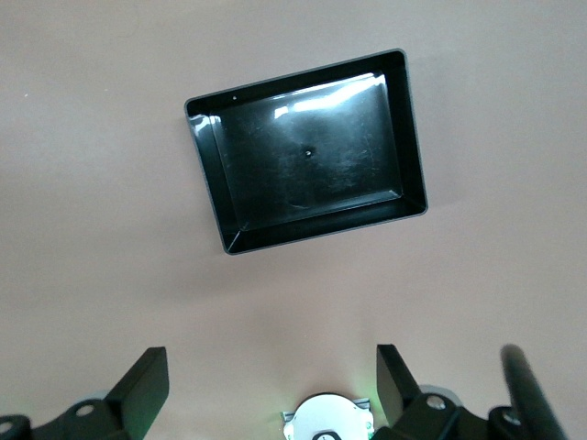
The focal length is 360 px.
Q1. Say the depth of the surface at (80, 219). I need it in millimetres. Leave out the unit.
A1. 643

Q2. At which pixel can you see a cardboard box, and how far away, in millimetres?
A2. Not in frame.

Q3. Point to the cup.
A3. Not in this picture.

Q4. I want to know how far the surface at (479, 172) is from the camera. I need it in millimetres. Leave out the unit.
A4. 612

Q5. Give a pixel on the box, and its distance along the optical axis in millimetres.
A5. (211, 179), 554 mm

